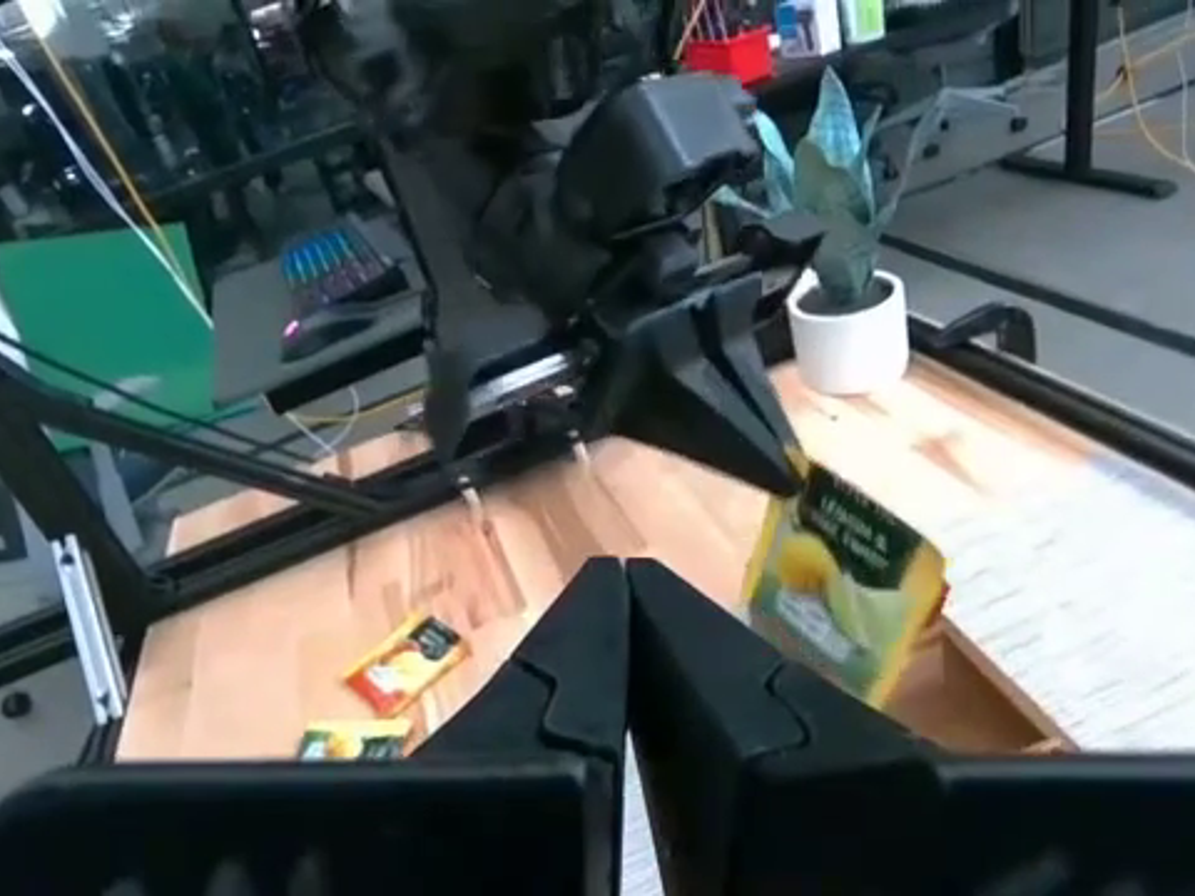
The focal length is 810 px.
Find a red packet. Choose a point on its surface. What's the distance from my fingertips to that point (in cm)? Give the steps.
Where the fingertips would meet: pixel (635, 587), depth ≈ 10.9 cm
Red packet: pixel (424, 648), depth ≈ 57.6 cm
Ahead = object depth - fingertip depth = 57.6 - 10.9 = 46.7 cm
Right of the fingertips ≈ -10.5 cm
Down from the fingertips ≈ 12.3 cm
Straight-line distance = √(ahead² + right² + down²) = √(46.7² + (-10.5)² + 12.3²) = 49.4 cm
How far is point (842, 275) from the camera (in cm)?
66.5
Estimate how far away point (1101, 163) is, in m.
3.100
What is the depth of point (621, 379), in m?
0.282
